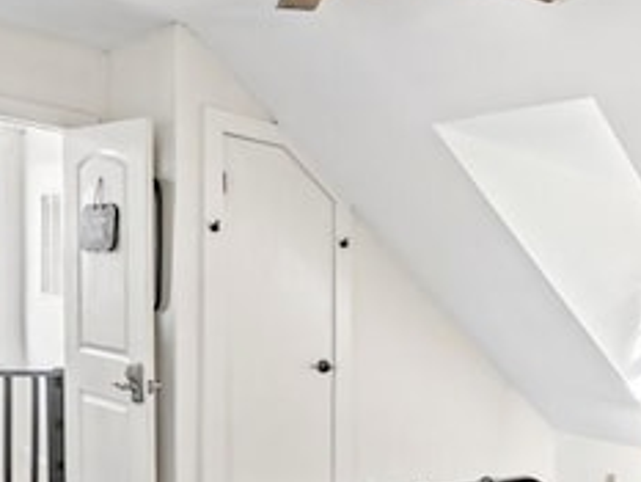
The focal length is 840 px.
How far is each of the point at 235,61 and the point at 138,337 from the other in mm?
1275

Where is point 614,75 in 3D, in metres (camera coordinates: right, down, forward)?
(0.94, -0.52, 2.65)

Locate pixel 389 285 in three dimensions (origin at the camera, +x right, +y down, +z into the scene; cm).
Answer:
(37, 24, 438)

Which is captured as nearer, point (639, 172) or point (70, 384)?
point (639, 172)

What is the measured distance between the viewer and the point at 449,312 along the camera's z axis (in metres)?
4.51

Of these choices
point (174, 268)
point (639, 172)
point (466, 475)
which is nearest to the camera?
point (639, 172)

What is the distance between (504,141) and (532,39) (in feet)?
2.42

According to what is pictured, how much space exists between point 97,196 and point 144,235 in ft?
1.47

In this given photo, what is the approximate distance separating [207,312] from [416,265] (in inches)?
46.1

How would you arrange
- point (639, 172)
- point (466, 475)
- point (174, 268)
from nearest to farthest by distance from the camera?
point (639, 172), point (174, 268), point (466, 475)

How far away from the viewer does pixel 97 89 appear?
423 centimetres

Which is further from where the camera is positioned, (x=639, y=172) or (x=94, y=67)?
(x=94, y=67)

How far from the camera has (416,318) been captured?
14.7ft

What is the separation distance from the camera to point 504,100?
308 centimetres

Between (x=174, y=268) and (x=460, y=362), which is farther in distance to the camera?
(x=460, y=362)

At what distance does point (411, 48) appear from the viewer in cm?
317

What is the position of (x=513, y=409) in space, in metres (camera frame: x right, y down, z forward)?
(1.14, 0.99, 4.79)

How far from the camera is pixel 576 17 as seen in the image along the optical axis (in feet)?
8.44

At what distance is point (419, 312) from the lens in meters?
4.48

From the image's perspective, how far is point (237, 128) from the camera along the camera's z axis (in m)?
3.92

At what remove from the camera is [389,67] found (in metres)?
3.33

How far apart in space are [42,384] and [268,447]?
2.41 m

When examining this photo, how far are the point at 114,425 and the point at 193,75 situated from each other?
62.1 inches
